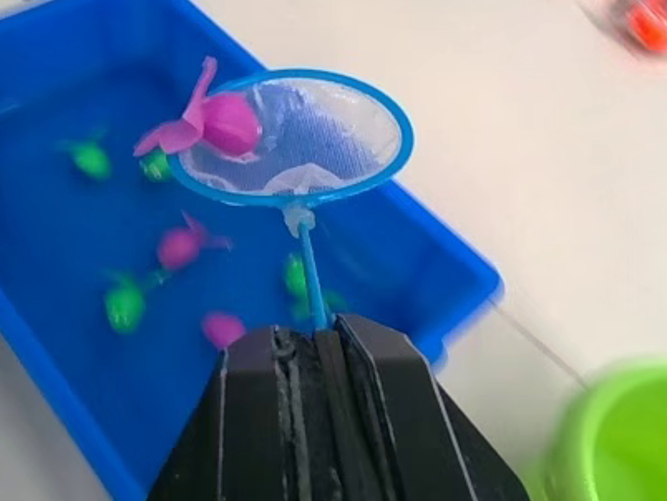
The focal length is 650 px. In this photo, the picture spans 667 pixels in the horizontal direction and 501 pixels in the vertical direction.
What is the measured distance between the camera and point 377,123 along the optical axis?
0.221 meters

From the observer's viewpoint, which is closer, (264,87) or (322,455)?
(322,455)

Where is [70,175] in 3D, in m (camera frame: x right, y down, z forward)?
(-0.149, -0.043, 0.357)

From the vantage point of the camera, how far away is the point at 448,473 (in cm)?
6.2

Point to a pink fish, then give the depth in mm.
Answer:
(221,121), 226 mm

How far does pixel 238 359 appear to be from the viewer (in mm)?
75

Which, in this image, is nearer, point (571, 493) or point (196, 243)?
point (571, 493)

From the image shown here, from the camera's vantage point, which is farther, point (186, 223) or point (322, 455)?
point (186, 223)

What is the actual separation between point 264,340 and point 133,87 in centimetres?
36.2

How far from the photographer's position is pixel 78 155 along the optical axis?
14.15 inches

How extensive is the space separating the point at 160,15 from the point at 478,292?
0.814ft

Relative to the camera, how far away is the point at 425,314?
1.085 feet

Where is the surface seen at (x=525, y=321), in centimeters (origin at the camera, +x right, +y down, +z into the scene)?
(10.4, 3.9, 36.1)

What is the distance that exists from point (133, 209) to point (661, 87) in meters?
0.427

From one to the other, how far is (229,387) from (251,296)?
0.843ft

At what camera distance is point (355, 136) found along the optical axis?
0.222 m

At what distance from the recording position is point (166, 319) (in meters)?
0.311

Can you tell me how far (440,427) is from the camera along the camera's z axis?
0.219 ft
